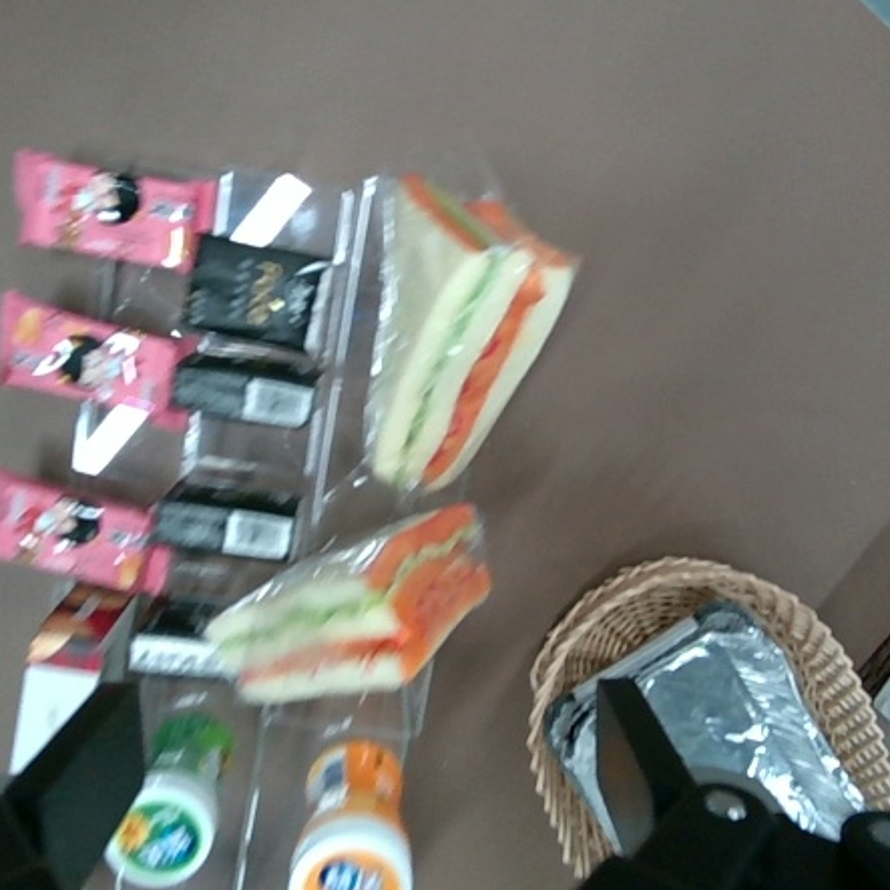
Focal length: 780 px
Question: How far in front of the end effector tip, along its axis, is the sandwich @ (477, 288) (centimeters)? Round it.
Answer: 14 centimeters.

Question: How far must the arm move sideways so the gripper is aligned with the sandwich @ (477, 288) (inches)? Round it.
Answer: 1 inch right, approximately.

